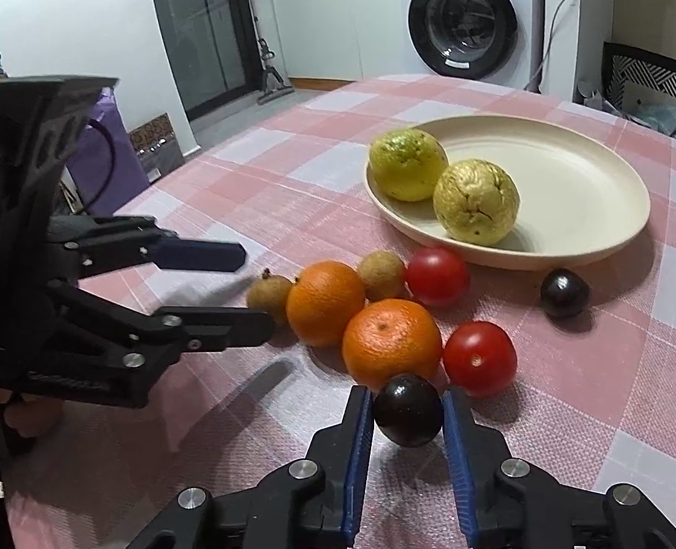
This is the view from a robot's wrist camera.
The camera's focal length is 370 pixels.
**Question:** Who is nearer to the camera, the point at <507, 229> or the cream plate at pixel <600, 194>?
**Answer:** point at <507, 229>

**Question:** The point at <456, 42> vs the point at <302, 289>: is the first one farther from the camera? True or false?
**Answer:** true

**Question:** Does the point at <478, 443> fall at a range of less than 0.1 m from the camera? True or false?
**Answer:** true

